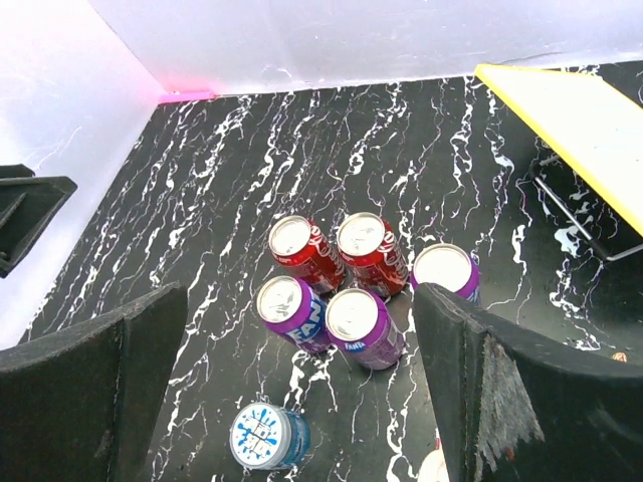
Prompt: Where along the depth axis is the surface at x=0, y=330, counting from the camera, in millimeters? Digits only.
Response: 713

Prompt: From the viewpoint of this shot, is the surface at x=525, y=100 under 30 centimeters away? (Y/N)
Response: N

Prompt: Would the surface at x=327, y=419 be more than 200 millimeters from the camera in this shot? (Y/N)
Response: Y

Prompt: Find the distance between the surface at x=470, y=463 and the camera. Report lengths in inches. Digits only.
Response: 3.9

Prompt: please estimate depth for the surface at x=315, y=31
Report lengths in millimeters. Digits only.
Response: 669

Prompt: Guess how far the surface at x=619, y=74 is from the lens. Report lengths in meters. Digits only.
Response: 0.536

